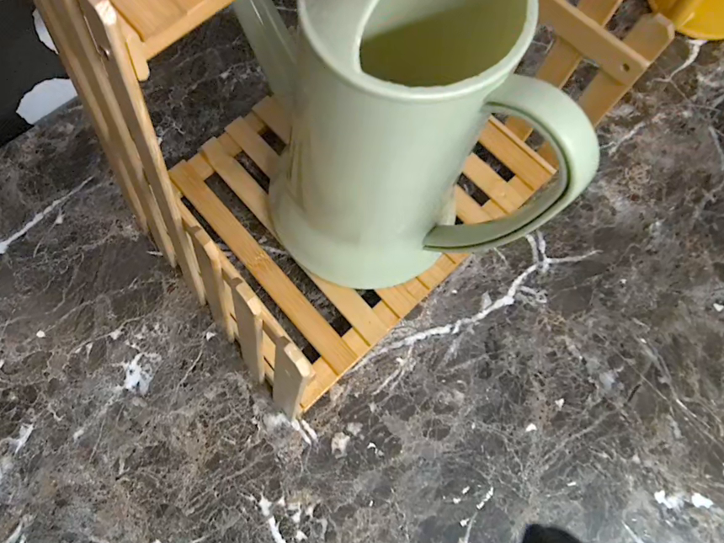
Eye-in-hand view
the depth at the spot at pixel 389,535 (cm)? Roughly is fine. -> 41
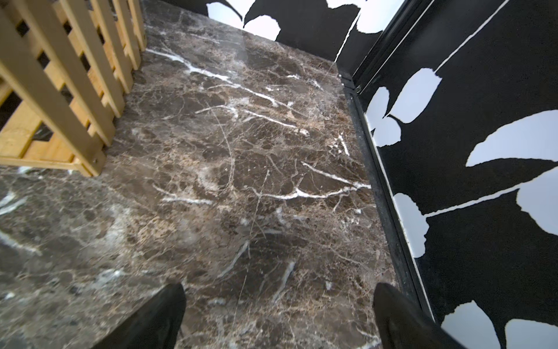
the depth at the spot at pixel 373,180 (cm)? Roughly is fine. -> 33
